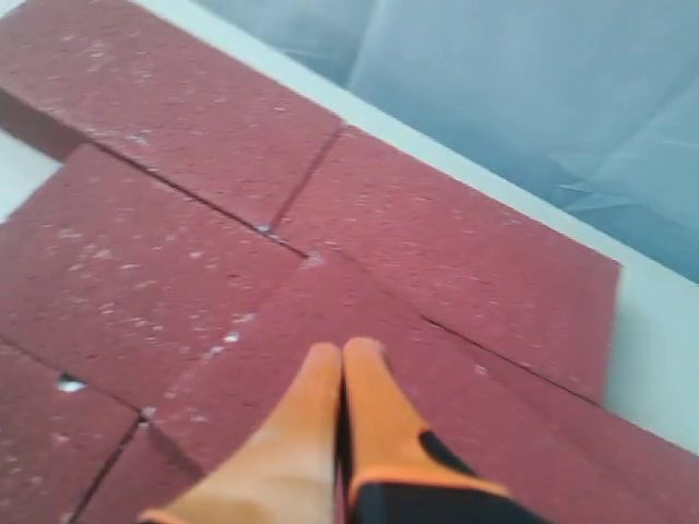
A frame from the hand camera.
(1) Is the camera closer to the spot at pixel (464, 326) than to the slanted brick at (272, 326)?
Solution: No.
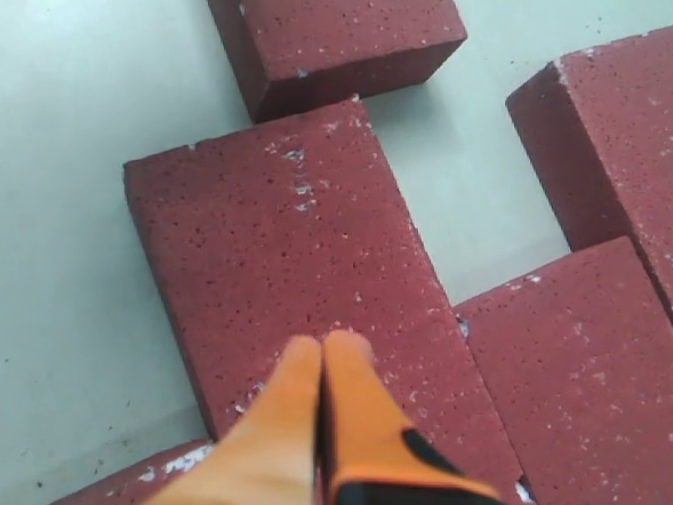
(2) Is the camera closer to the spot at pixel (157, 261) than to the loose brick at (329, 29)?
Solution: Yes.
